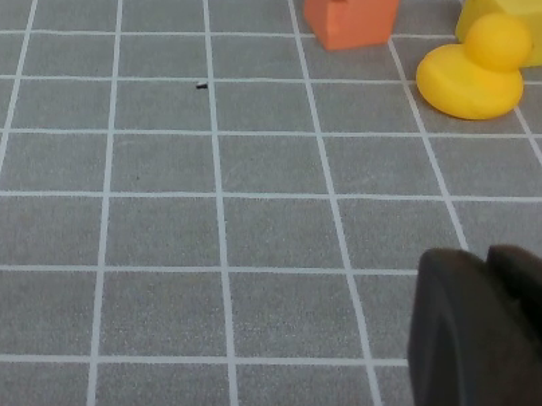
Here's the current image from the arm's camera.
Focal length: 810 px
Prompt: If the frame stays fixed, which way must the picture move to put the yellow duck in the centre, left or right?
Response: left

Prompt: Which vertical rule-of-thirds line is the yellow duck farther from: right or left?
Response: left

